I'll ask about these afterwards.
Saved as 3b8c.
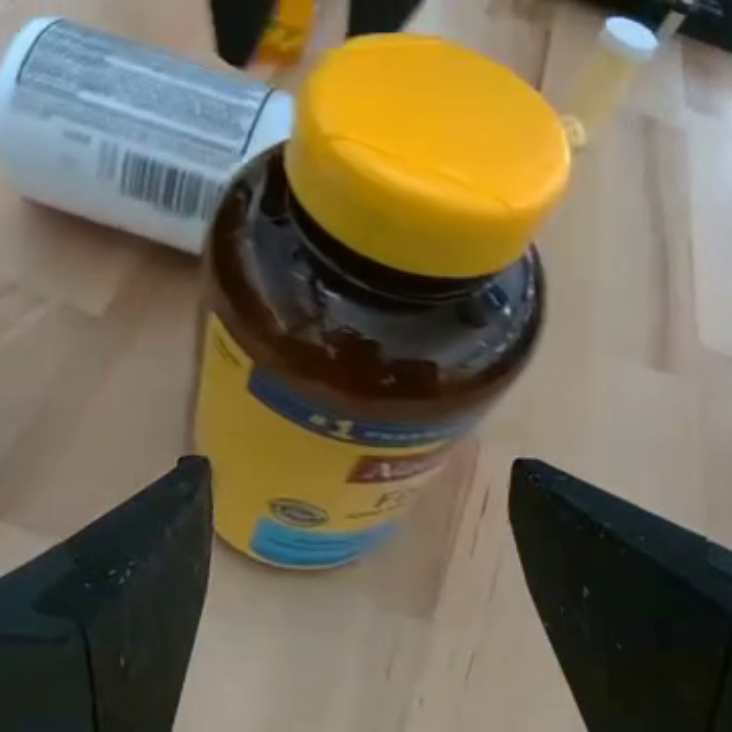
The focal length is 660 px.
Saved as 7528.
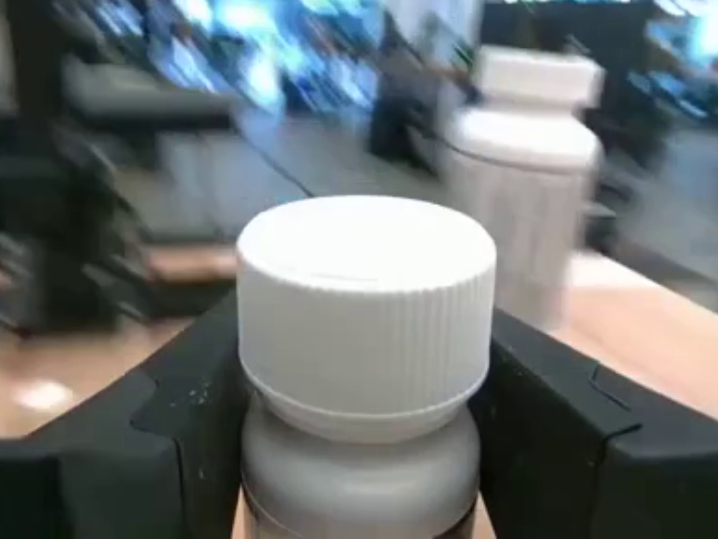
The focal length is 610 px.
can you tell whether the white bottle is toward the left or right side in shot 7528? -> Right.
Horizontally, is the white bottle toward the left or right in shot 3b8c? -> Left.
